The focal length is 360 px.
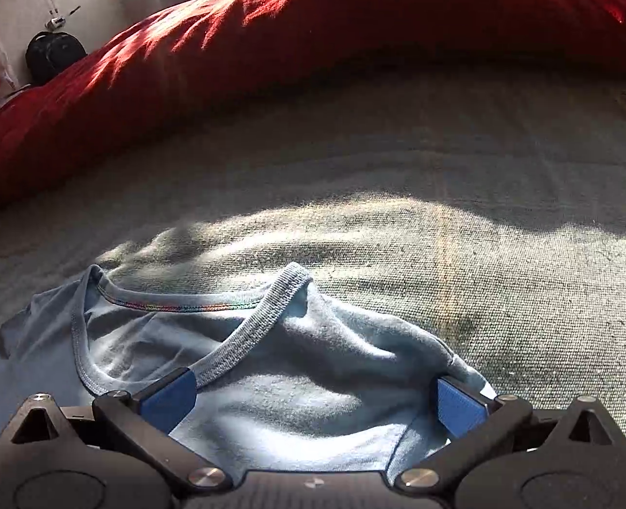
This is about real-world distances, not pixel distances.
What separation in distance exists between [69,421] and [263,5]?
0.397 metres

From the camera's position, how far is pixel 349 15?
291 mm

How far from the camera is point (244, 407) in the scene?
5.74 inches

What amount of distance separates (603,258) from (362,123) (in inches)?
8.20

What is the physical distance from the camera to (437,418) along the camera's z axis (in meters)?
0.119

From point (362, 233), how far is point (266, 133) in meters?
0.175

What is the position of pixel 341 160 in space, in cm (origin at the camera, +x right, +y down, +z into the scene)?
(2.1, -6.8, 25.7)

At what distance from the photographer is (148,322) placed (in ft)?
0.669

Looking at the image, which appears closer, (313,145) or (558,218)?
(558,218)

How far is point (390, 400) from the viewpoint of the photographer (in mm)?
129

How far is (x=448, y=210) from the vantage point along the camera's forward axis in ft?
0.636

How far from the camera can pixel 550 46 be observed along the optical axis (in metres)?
0.256

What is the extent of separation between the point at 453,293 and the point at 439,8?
0.919 ft

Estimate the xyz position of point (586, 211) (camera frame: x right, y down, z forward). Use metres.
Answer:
(0.162, -0.030, 0.169)

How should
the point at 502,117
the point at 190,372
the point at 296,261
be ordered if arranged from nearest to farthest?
1. the point at 190,372
2. the point at 296,261
3. the point at 502,117

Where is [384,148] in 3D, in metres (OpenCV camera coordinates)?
(0.051, -0.078, 0.253)

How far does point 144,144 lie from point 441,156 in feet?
1.234

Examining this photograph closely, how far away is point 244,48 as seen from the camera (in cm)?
32.7

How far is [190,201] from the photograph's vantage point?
0.945ft

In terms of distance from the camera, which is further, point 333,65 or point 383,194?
point 333,65

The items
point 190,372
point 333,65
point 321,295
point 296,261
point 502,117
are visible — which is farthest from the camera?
point 333,65

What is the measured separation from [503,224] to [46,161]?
2.060 ft

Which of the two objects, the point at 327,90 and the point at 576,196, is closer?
the point at 576,196
